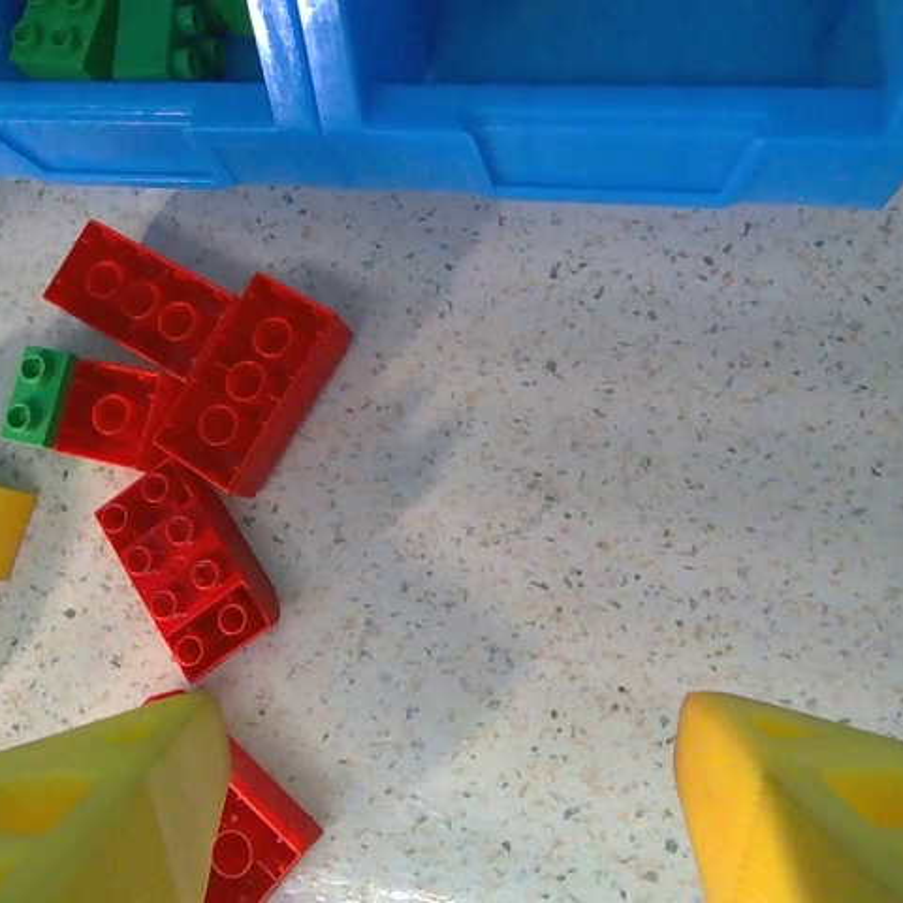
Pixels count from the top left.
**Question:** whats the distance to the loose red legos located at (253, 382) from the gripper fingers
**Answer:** 16.2 centimeters

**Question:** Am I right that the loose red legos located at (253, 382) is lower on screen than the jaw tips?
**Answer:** no

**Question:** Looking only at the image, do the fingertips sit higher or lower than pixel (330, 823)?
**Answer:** higher

